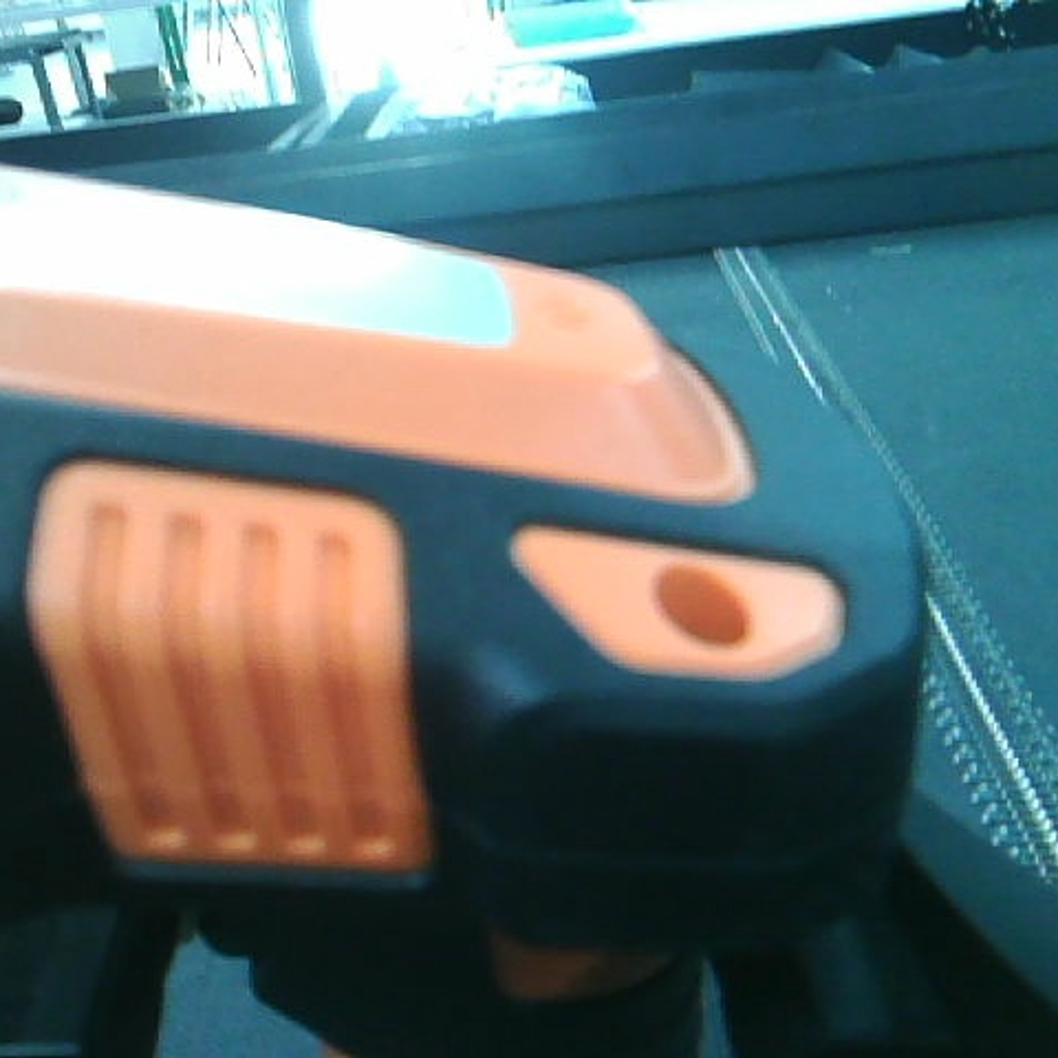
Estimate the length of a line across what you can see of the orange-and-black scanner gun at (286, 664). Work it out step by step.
Actual span: about 5.7 cm
Endpoints: (240, 950), (358, 232)
Apparent span = sqrt((358 - 240)^2 + (950 - 232)^2) = 728 px
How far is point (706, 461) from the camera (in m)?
0.072
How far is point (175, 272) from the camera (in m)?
0.077
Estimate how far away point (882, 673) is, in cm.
6.0
